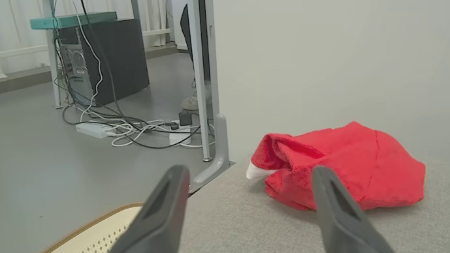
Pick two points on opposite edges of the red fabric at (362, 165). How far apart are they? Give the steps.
Physical span ≈ 19.2 cm
Opposite edges: (256, 165), (424, 165)
Span in the image = 424 - 256 = 168 px
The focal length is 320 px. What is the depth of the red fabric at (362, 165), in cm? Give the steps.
Distance = focal length * physical span / span in the image = 320 * 19.2 / 168 = 36.6 cm
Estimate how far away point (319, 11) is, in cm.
76.3
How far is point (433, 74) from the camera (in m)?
0.691
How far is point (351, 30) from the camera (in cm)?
74.2
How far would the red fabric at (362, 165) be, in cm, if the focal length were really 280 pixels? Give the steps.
Distance = focal length * physical span / span in the image = 280 * 19.2 / 168 = 32.0 cm
